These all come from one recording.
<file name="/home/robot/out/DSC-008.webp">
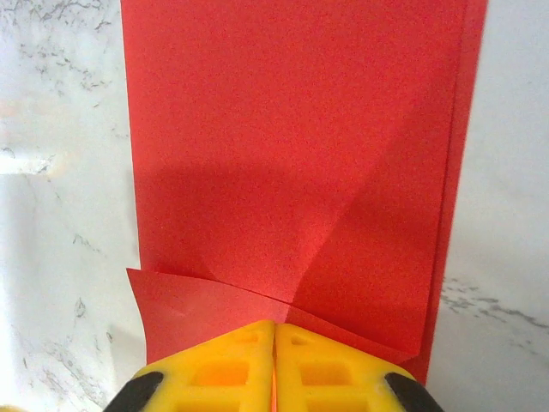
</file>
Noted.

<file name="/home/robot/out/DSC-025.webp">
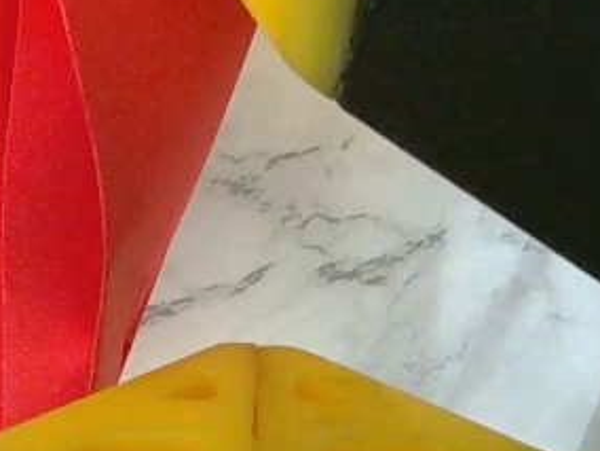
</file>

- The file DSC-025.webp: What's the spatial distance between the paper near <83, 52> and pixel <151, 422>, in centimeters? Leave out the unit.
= 4
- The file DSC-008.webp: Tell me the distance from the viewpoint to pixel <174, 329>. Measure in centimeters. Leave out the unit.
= 12
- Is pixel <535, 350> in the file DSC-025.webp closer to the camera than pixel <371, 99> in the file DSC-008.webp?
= No
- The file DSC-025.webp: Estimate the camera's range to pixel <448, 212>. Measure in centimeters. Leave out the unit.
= 14
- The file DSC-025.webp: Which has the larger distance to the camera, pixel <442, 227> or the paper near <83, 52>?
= pixel <442, 227>
